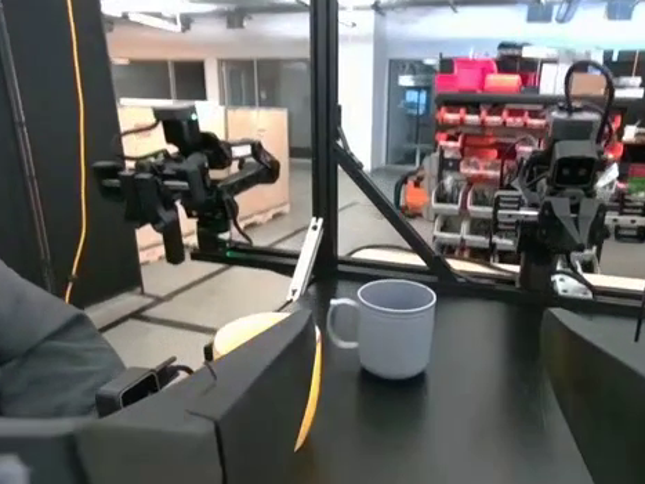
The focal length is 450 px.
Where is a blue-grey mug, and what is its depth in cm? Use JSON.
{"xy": [394, 328], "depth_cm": 45.8}
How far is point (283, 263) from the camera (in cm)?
81.3
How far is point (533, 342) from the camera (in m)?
0.577
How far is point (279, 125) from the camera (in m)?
3.671
